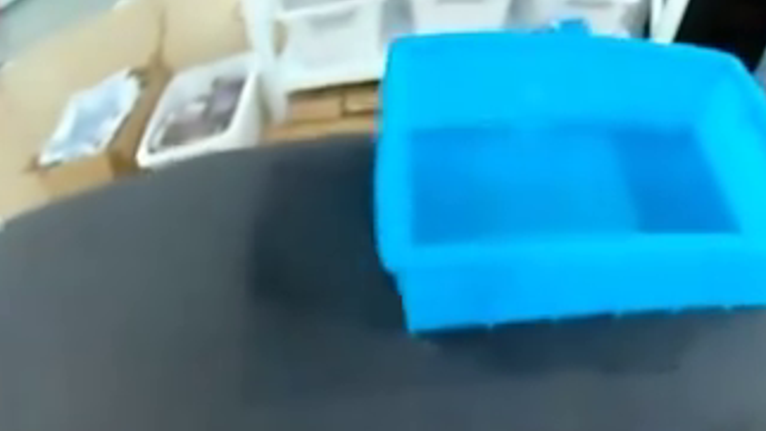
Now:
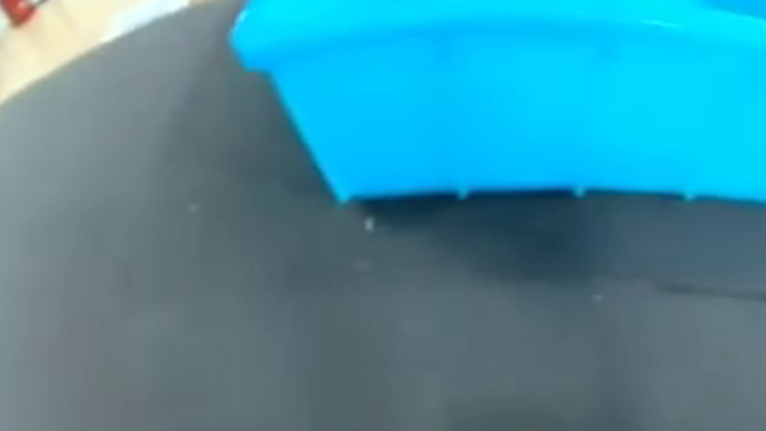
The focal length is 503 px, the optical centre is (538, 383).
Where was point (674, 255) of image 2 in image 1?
[612, 352]
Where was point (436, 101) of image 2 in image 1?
[484, 282]
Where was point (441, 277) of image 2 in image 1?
[483, 377]
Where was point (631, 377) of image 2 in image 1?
[596, 423]
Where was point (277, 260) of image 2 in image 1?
[375, 371]
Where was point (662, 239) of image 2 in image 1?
[604, 343]
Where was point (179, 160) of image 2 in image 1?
[273, 296]
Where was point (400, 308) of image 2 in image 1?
[462, 397]
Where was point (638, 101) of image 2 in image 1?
[590, 275]
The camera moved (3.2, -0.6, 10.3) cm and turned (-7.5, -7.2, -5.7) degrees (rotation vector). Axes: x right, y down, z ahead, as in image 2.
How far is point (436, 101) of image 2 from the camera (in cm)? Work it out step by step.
Match in image 1: (484, 282)
Lens distortion: too large to triangulate
Depth ~ 10.1 cm
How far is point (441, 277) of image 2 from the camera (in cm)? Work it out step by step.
Match in image 1: (483, 377)
Lens distortion: small
With the camera's turn undone = (483, 377) rotated by (7.5, 7.2, 5.7) degrees = (550, 309)
Parallax in x = 550 - 441 = 109 px
Pixels from centre = 550 - 538 = 12 px
Depth = (focal length * move right - pixels from centre * move ahead) / parallax = (503 * 3.2 - 12 * 10.3) / 109 = (1609.6 - 123.6) / 109 = 1486 / 109 = 13.6 cm
